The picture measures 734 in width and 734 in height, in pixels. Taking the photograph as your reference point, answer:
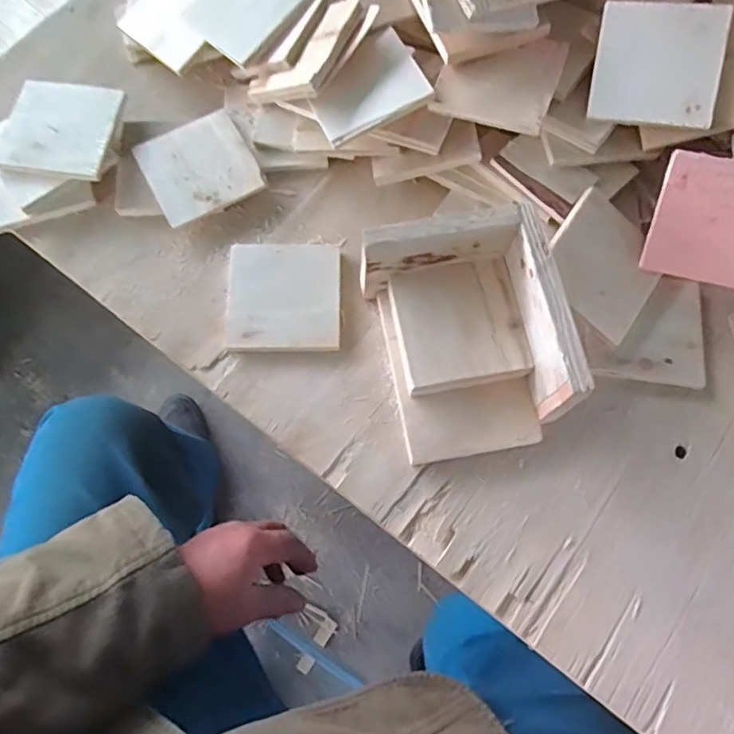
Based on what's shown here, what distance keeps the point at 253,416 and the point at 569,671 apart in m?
0.29

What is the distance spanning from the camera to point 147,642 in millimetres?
430

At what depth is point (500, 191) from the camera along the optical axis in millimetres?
512

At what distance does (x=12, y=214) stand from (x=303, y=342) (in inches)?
11.36

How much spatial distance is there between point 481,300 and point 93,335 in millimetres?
978

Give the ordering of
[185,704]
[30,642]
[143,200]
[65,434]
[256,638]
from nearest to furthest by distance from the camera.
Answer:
1. [30,642]
2. [185,704]
3. [143,200]
4. [65,434]
5. [256,638]

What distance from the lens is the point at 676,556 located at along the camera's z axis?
0.45 m

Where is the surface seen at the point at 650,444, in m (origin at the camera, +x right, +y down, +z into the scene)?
(0.223, 0.061, 0.474)

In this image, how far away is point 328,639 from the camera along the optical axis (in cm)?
99.8

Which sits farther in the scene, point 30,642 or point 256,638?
point 256,638

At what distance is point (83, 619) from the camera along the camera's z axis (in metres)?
0.41

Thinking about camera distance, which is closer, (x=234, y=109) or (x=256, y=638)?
(x=234, y=109)

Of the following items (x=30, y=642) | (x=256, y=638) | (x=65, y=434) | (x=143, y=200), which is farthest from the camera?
(x=256, y=638)

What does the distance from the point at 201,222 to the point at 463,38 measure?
270 millimetres

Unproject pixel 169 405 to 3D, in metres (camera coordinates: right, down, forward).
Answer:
(-0.366, 0.071, 1.097)

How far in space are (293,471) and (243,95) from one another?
697mm

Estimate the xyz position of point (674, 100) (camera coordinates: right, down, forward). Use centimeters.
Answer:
(24.5, -21.3, 47.1)

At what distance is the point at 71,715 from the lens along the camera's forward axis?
0.39 meters

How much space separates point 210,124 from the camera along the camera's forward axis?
0.55m

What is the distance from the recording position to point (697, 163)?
18.04 inches

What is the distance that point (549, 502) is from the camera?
460 mm

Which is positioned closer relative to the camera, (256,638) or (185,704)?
(185,704)

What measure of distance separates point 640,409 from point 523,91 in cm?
27.8
